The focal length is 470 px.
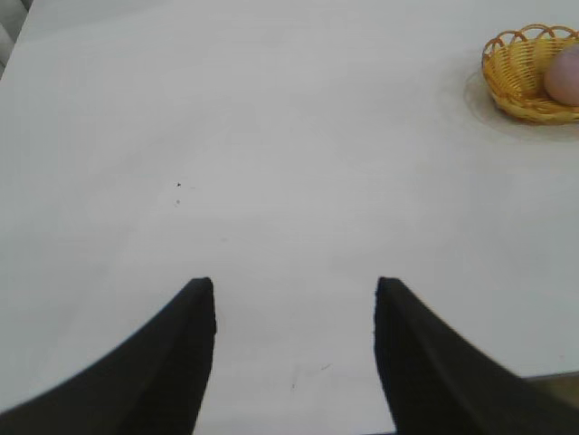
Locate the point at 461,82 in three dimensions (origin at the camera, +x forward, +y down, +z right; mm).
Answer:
(507, -133, 180)

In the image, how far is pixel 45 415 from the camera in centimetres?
6.4

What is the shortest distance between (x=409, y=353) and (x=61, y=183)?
42.5 centimetres

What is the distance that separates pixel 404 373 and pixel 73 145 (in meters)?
0.455

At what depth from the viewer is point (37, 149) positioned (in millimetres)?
466

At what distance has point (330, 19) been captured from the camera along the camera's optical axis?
587mm

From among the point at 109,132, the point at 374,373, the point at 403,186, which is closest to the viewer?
the point at 374,373

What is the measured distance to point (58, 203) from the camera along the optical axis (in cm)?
42.7

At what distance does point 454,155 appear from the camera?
0.442m

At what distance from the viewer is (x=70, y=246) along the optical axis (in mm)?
401

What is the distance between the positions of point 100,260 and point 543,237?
36.4 cm

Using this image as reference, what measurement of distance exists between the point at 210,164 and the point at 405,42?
0.923ft

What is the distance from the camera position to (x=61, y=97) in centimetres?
51.1

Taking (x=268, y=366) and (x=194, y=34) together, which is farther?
(x=194, y=34)

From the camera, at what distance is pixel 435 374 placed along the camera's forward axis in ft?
0.258

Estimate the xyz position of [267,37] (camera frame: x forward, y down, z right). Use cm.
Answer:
(56.9, -20.3, -3.4)

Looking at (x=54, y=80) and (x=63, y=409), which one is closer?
(x=63, y=409)

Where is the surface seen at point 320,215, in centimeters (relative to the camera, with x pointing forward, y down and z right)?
(40.7, 0.9, 2.2)

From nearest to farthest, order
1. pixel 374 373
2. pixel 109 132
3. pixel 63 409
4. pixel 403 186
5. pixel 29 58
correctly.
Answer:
pixel 63 409 < pixel 374 373 < pixel 403 186 < pixel 109 132 < pixel 29 58

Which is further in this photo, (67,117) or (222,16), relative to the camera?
(222,16)

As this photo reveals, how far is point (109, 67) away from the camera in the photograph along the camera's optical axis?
54.0 cm

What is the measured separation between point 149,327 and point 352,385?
0.841 feet

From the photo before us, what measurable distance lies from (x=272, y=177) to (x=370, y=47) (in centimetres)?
22.3
